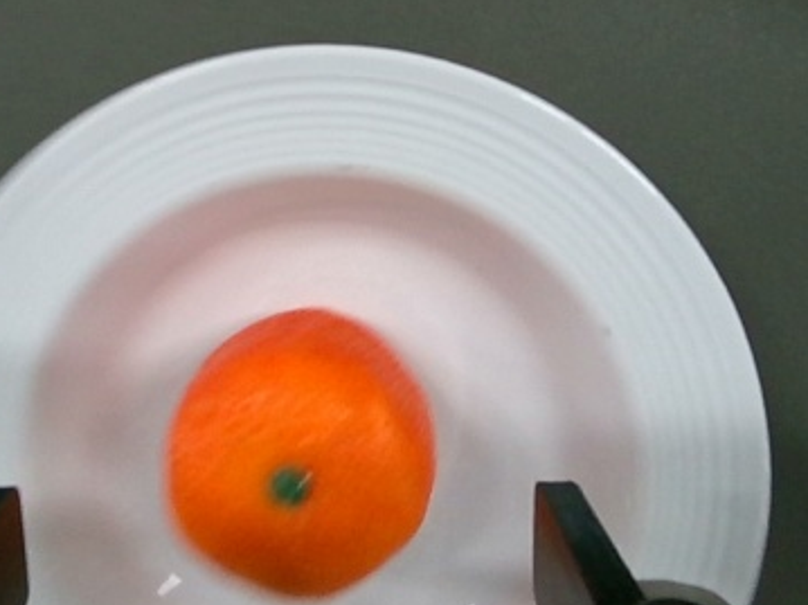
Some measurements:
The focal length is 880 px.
Operator: From the wrist cam's point of view, where is the round glossy white plate at (669, 315) relative to the gripper's aim, horizontally and vertically, in cm? A rough figure will do. Leave out the unit. Count left and up as positive.
Robot: (-9, 3)
Operator: In the direction the gripper is pointing, how far off is the round glossy white plate at (669, 315), in cm? A rough figure will do. Leave out the unit.
Robot: 6
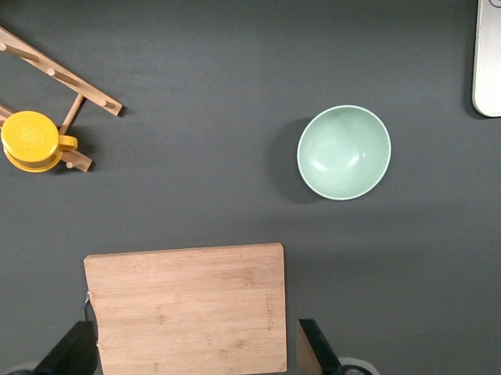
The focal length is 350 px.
Operator: From the wrist cam's point of view, where is the yellow cup relative to the gripper's aim, horizontally and vertically, in cm? A rough figure will do. Leave out the unit. Count left and up as positive.
Robot: (23, 13)
Operator: In the direction the gripper is pointing, how far off is the pale green bowl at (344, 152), in cm? A rough figure will do. Leave out the unit.
Robot: 38
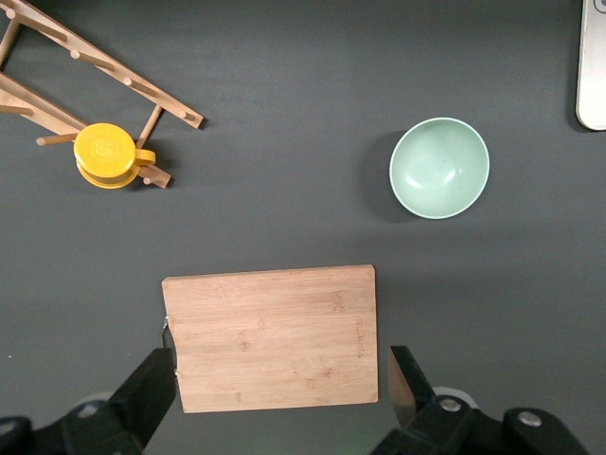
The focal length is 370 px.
Operator: In the direction the gripper is pointing, how far off is the wooden cutting board at (272, 336), in cm? A rough figure will do. Leave out the unit.
Robot: 41
